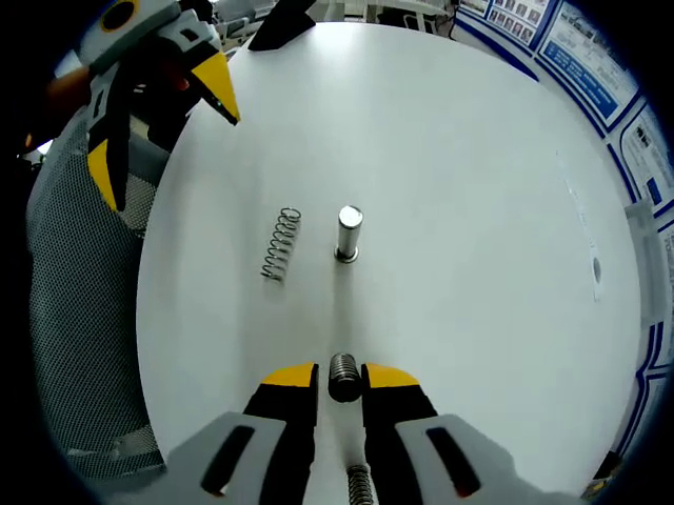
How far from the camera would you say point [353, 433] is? I'd say 12.3cm.
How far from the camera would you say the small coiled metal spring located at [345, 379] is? I'd say 9.9cm.
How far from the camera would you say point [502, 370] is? I'd say 13.4cm.
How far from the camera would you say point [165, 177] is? I'd say 17.8cm.
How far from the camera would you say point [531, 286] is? I'd say 15.4cm.
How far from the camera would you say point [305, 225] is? I'd say 16.3cm.
